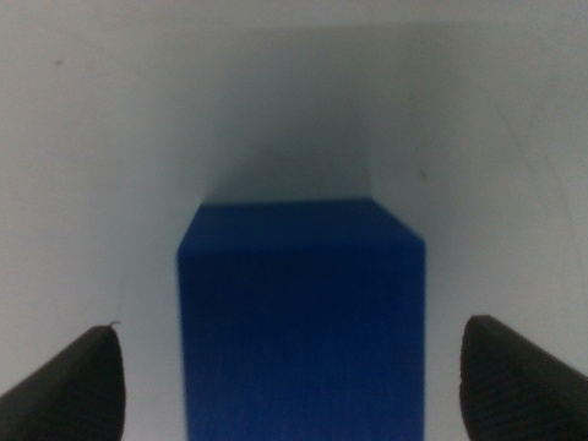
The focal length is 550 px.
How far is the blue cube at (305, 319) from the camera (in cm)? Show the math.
Real span ~ 5.4 cm
Opposite edges: (180, 319), (424, 319)
Span in the image = 424 - 180 = 244 px
Distance from the camera = focal length * real span / span in the image = 550 * 5.4 / 244 = 12.2 cm
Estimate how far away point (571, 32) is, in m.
0.15
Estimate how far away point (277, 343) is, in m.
0.12
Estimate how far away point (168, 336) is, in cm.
16.7
